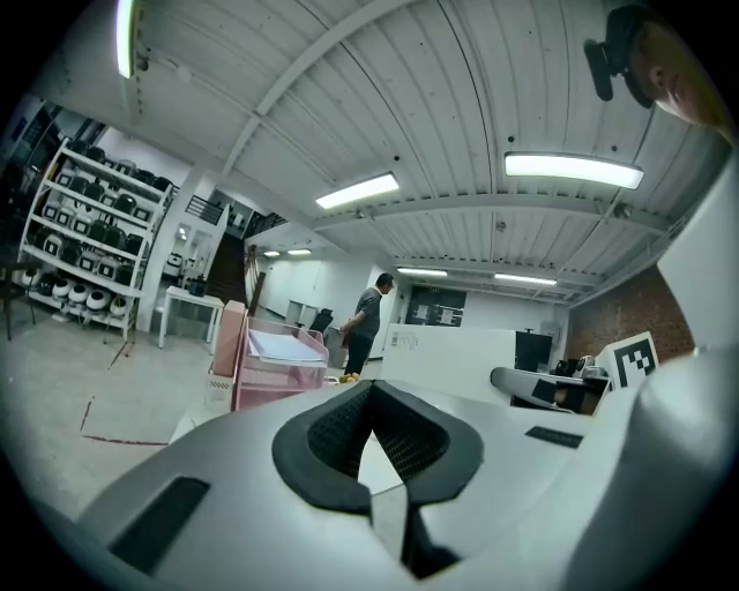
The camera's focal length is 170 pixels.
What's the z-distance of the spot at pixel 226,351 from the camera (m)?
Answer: 0.407 m
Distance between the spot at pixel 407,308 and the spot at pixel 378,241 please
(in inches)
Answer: 78.9 in
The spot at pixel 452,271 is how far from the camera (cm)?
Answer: 406.3 cm
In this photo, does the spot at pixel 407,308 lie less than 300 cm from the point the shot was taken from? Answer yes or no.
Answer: No
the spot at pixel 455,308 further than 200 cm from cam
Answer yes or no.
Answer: Yes
